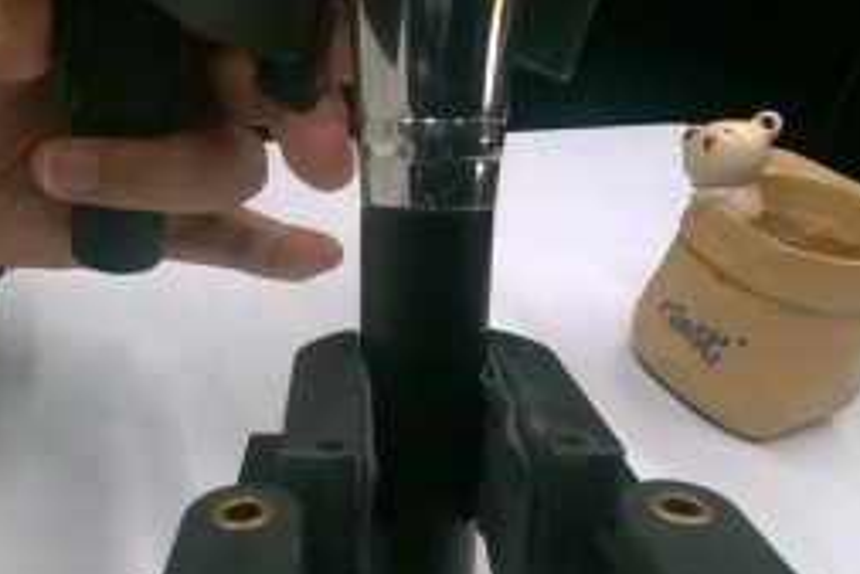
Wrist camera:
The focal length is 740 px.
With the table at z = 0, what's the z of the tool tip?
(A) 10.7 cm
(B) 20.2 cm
A
